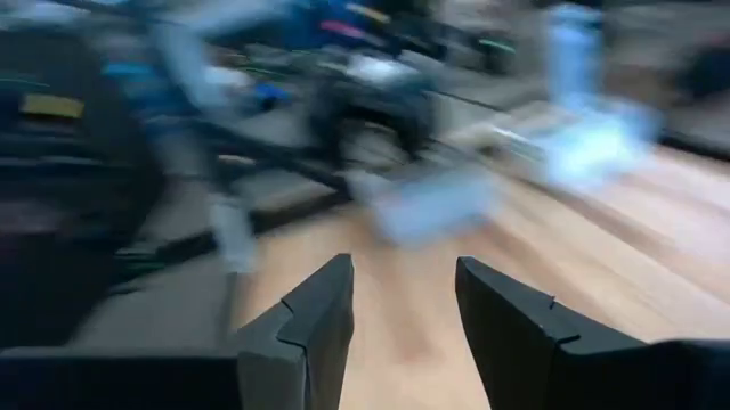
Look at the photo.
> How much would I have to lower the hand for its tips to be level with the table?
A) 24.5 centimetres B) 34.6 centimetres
A) 24.5 centimetres
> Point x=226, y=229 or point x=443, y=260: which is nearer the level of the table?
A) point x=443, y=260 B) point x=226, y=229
A) point x=443, y=260
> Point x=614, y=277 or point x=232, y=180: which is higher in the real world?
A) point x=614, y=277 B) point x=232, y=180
B) point x=232, y=180
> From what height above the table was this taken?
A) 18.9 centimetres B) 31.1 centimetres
B) 31.1 centimetres
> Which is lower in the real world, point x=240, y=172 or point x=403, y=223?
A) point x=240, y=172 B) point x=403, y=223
B) point x=403, y=223
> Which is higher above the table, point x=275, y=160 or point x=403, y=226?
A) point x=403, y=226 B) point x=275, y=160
B) point x=275, y=160
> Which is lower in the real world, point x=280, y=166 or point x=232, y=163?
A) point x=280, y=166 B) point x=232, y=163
A) point x=280, y=166
